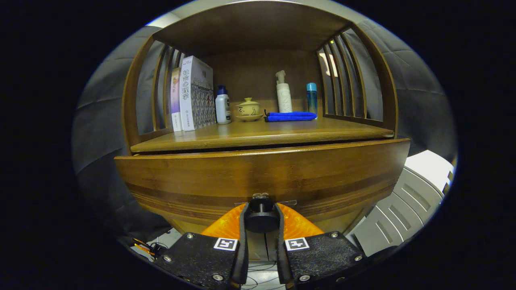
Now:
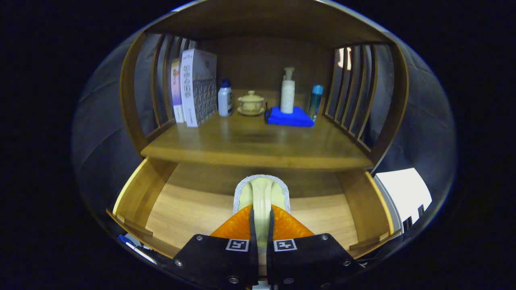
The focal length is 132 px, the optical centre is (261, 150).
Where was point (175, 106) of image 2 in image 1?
[174, 114]
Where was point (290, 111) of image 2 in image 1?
[289, 111]
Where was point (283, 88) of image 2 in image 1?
[278, 91]
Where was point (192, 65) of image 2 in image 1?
[191, 69]
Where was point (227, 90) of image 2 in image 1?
[224, 96]
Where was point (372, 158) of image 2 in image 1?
[387, 127]
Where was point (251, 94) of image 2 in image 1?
[248, 100]
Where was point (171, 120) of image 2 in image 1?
[169, 128]
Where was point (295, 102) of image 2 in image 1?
[293, 106]
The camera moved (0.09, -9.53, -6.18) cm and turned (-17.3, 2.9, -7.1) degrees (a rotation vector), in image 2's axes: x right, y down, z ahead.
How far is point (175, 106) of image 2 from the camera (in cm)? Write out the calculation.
Match in image 1: (174, 114)
Lens distortion: too large to triangulate
Depth by eye ≈ 31.2 cm
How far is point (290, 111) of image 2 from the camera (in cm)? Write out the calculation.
Match in image 1: (289, 111)
Lens distortion: too large to triangulate
Depth by eye ≈ 40.7 cm
